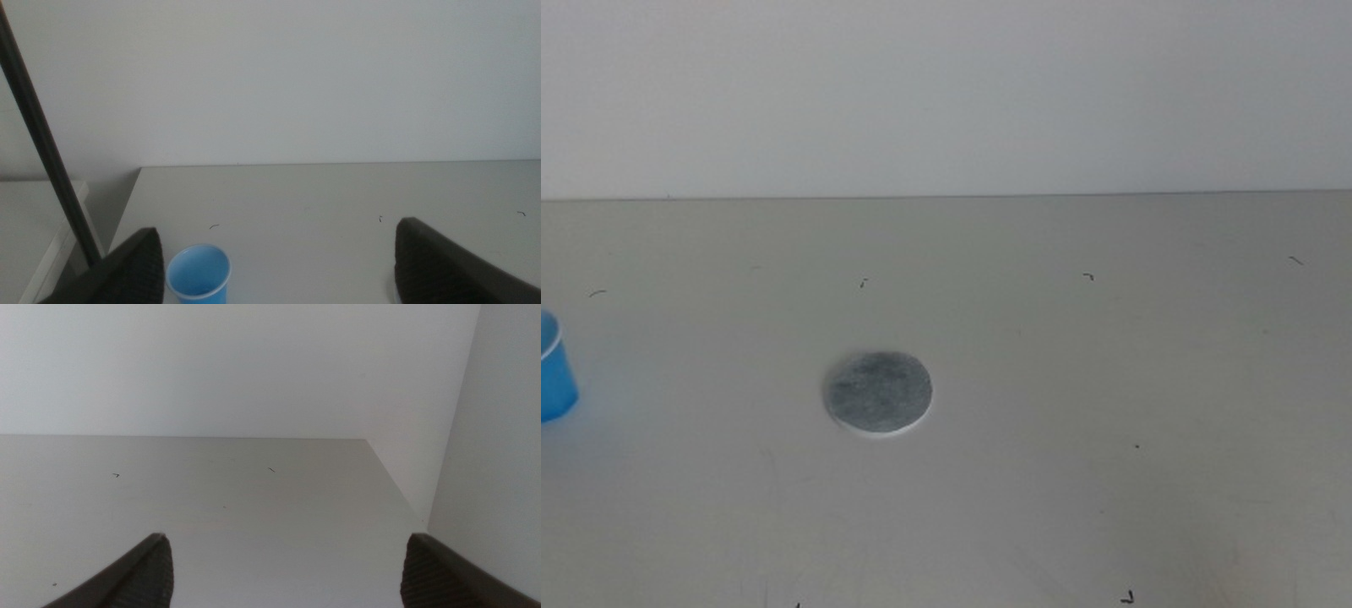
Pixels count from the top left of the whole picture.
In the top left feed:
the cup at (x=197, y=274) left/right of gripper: left
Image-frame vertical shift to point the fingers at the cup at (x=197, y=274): down
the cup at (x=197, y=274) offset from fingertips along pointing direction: 28 cm
